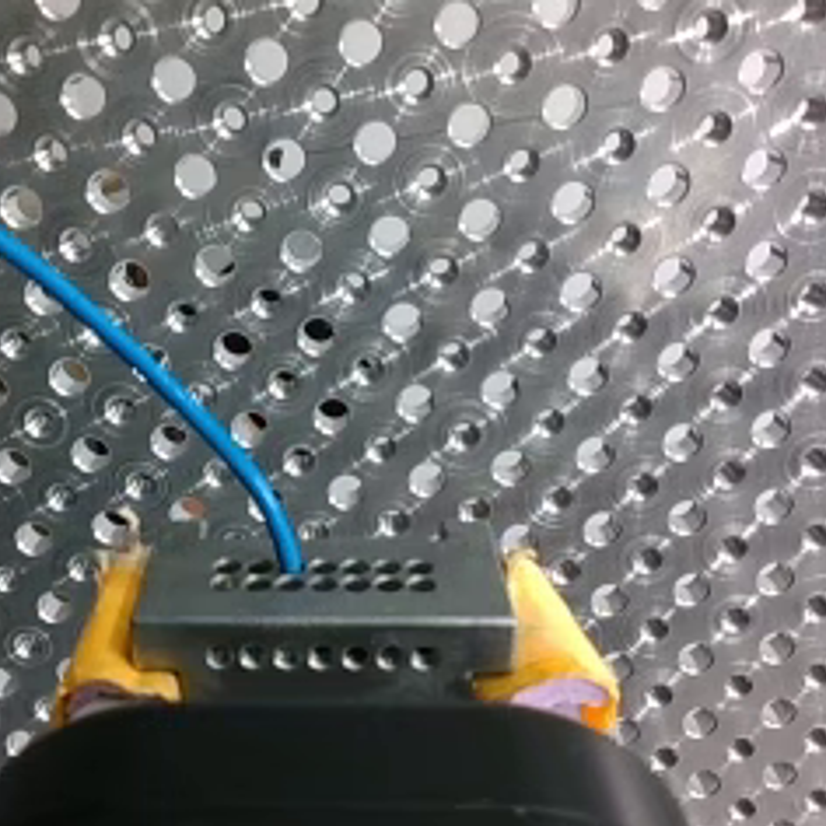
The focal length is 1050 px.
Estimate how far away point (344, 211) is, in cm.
23.3
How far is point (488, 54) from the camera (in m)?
0.220
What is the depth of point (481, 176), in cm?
22.9
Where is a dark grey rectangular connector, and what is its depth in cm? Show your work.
Pixel: (376, 628)
Edges: (133, 627), (511, 613)
Size in pixels = √((511 - 133)² + (627 - 613)²) = 378 px
Physical size ≈ 4.1 cm
Depth = focal length × physical size / size in pixels = 1050 × 4.1 / 378 = 11.4 cm
